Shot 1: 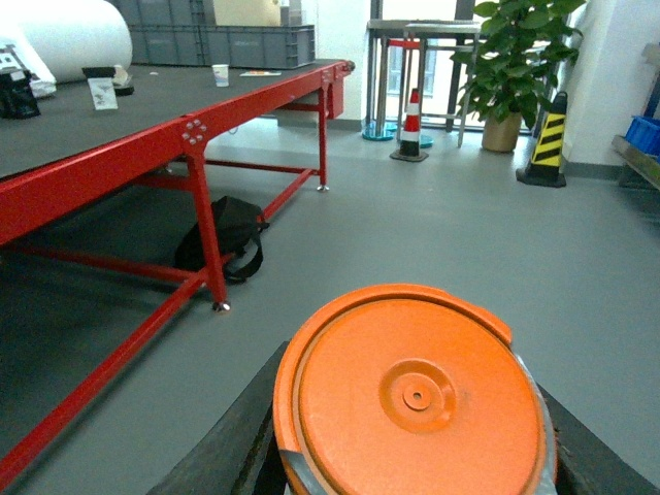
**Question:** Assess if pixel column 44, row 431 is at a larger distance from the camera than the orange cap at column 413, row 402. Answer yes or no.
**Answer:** Yes

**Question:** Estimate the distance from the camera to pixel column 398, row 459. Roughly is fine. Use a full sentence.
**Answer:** The image puts pixel column 398, row 459 at a depth of 62 mm.

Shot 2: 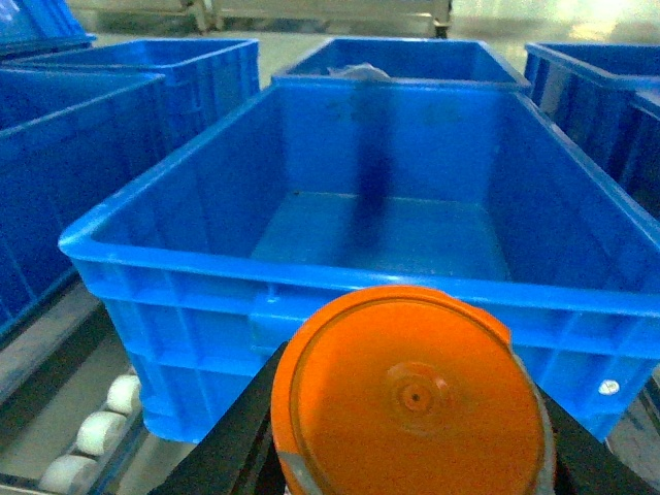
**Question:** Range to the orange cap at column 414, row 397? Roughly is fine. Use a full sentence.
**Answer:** The orange cap at column 414, row 397 lies at roughly 64 mm from the camera.

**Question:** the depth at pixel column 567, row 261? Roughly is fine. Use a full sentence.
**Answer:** Looking through the camera, pixel column 567, row 261 is about 321 mm away.

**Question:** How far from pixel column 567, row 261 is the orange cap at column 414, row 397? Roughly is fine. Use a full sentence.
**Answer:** The distance from the orange cap at column 414, row 397 to pixel column 567, row 261 is 308 mm.

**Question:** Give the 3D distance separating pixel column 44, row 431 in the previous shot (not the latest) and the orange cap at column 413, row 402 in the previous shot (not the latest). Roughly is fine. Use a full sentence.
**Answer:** The Euclidean distance from pixel column 44, row 431 in the previous shot (not the latest) to the orange cap at column 413, row 402 in the previous shot (not the latest) measures 1368 mm.

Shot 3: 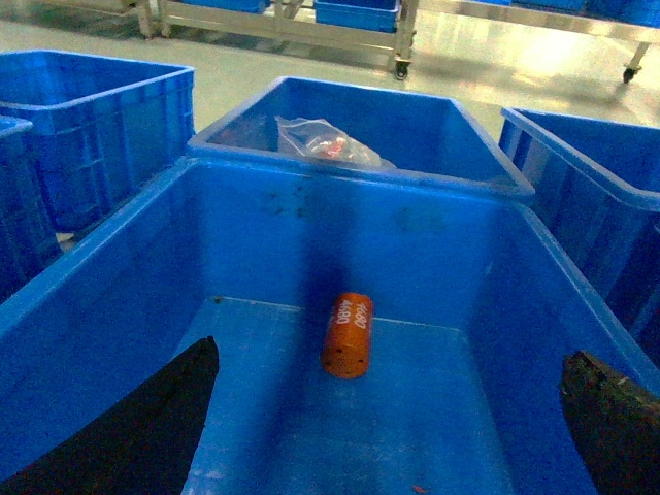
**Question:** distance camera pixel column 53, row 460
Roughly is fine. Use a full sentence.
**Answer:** The z-distance from the camera to pixel column 53, row 460 is 64 mm.

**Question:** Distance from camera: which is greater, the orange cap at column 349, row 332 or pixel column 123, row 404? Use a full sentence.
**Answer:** Comparing the orange cap at column 349, row 332 with pixel column 123, row 404, the object at greater depth is the orange cap at column 349, row 332.

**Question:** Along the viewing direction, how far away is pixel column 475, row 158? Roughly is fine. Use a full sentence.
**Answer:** The image puts pixel column 475, row 158 at a depth of 595 mm.

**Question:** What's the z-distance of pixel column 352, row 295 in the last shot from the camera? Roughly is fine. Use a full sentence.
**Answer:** Pixel column 352, row 295 in the last shot has a depth from the camera of 442 mm.

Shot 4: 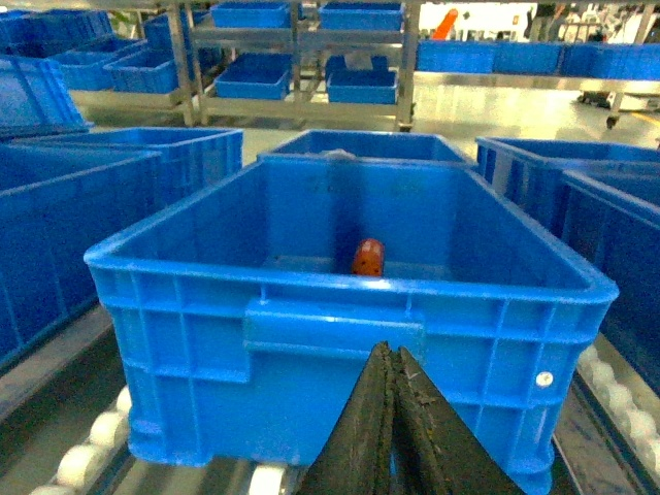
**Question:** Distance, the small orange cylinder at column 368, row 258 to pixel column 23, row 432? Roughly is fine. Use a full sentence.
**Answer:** From the small orange cylinder at column 368, row 258 to pixel column 23, row 432 it is 433 mm.

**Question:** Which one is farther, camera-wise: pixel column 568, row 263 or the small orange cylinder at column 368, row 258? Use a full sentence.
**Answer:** Of pixel column 568, row 263 and the small orange cylinder at column 368, row 258, the one sitting further away is the small orange cylinder at column 368, row 258.

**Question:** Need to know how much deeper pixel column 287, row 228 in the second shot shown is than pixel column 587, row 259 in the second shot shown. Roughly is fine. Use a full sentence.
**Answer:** Pixel column 287, row 228 in the second shot shown is farther from the camera than pixel column 587, row 259 in the second shot shown by 265 mm.

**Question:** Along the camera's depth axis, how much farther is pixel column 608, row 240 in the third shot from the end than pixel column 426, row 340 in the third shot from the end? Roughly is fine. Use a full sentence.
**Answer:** Relative to the camera, pixel column 608, row 240 in the third shot from the end is deeper than pixel column 426, row 340 in the third shot from the end by 195 mm.

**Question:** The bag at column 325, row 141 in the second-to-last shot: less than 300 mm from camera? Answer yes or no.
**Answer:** No

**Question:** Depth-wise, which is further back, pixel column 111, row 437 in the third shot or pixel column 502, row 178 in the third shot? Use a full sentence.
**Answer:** Between pixel column 111, row 437 in the third shot and pixel column 502, row 178 in the third shot, the object deeper in the scene is pixel column 502, row 178 in the third shot.

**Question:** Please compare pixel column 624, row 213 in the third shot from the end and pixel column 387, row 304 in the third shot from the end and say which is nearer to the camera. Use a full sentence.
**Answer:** Of pixel column 624, row 213 in the third shot from the end and pixel column 387, row 304 in the third shot from the end, the camera is closer to pixel column 387, row 304 in the third shot from the end.

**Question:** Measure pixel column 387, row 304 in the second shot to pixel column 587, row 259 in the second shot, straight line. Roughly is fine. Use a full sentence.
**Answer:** distance from pixel column 387, row 304 in the second shot to pixel column 587, row 259 in the second shot is roughly 275 mm

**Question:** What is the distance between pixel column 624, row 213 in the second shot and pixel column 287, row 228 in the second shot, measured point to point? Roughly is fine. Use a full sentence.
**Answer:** Taking depth into account, pixel column 624, row 213 in the second shot and pixel column 287, row 228 in the second shot are 389 mm apart.

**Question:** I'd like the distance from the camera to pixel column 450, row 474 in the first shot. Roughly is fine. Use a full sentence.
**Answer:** Seen from the camera, pixel column 450, row 474 in the first shot lies at a depth of 61 mm.

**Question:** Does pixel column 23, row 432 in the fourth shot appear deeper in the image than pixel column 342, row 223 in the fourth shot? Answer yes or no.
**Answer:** No

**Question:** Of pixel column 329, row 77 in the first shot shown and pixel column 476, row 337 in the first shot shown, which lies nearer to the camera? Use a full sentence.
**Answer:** Of pixel column 329, row 77 in the first shot shown and pixel column 476, row 337 in the first shot shown, the lower depth value goes to pixel column 476, row 337 in the first shot shown.

